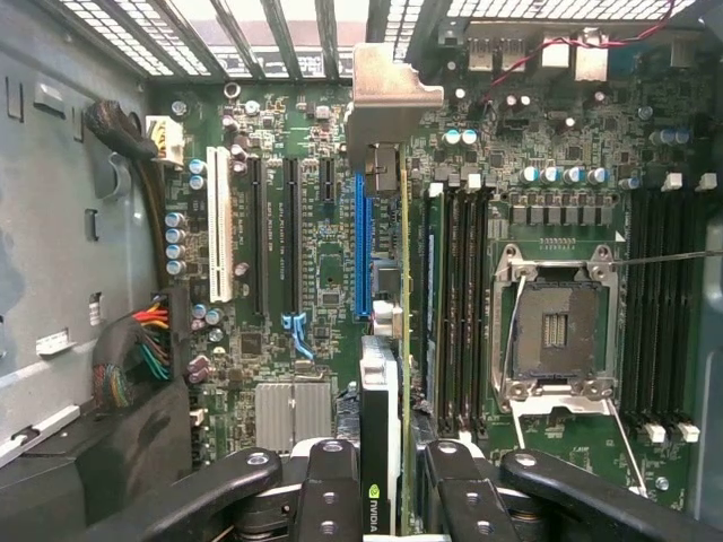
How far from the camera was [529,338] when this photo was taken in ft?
0.88

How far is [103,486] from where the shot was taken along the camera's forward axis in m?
0.17

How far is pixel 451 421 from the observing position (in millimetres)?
267

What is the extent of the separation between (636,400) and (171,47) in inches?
12.74

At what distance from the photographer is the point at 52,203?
0.17 metres

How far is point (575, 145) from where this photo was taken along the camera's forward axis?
0.26 meters

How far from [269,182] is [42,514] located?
182 millimetres

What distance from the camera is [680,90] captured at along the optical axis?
258 mm

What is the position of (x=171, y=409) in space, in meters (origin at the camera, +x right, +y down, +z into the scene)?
(-0.096, 0.067, 0.223)

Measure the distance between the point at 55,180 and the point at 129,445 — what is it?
0.11m

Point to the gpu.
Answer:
(380, 394)

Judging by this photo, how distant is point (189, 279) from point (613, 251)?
0.25 m

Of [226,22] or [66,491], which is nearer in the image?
[66,491]

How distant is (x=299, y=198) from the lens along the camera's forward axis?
0.842 ft

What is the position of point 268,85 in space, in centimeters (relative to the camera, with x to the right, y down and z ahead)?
(-5.3, -11.0, 25.4)

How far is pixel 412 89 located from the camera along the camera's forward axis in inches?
4.98

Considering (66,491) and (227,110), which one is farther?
(227,110)

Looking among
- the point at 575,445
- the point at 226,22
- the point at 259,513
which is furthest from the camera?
the point at 575,445
